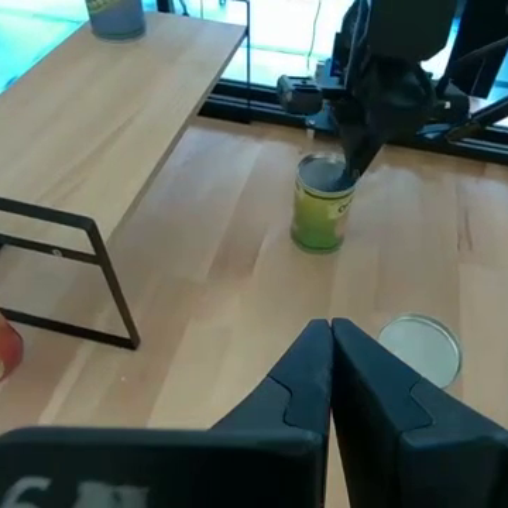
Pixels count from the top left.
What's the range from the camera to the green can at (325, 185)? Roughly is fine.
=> 49 cm
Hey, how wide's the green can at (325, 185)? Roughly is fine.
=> 6 cm
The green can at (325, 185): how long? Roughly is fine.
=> 11 cm
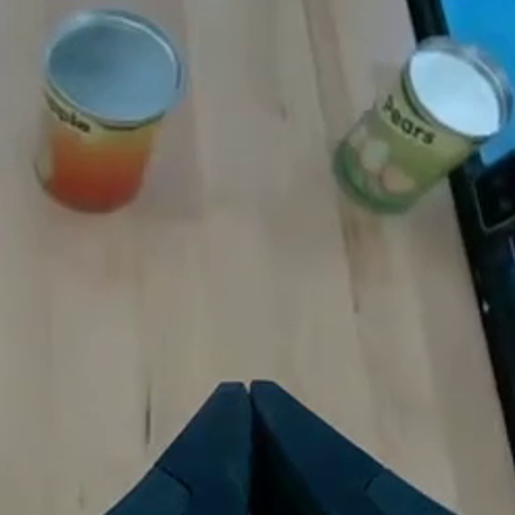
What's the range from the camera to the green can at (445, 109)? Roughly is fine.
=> 37 cm
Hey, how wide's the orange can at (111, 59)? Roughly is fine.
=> 6 cm
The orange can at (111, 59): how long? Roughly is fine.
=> 11 cm
